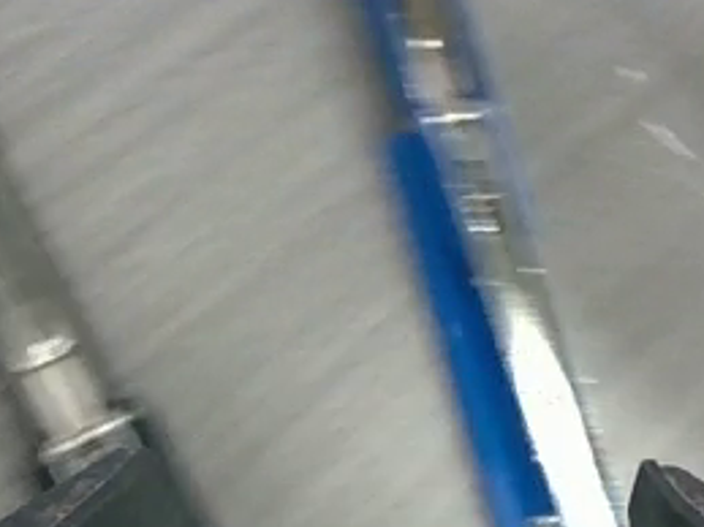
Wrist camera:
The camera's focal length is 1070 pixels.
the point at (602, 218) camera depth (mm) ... 333
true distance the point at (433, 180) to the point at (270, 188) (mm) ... 49
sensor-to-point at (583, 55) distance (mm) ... 348
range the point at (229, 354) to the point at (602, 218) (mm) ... 123
